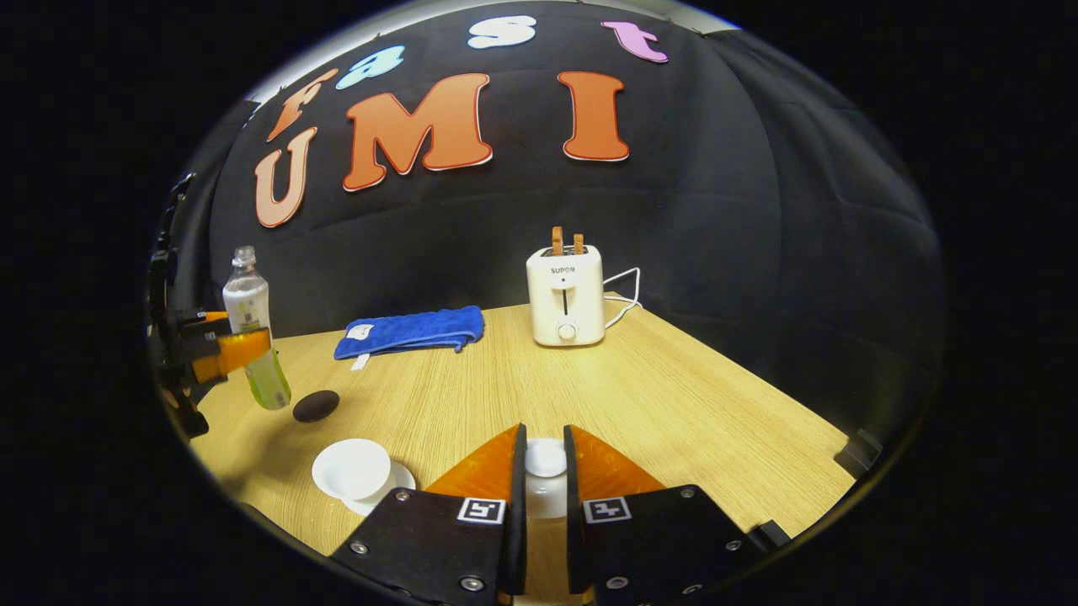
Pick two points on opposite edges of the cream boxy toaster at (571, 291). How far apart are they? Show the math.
Real size ≈ 12.2 cm
Edge pixels: (529, 294), (602, 289)
Size in pixels = √((602 − 529)² + (294 − 289)²) = 73 px
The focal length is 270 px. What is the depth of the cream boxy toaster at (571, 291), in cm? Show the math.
Distance = focal length × real size / size in pixels = 270 × 12.2 / 73 = 45.1 cm
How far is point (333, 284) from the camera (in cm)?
58.2
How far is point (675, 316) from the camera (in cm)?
69.2
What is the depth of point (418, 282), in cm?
65.2
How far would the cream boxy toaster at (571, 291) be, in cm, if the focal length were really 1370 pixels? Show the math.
Distance = focal length × real size / size in pixels = 1370 × 12.2 / 73 = 229.0 cm
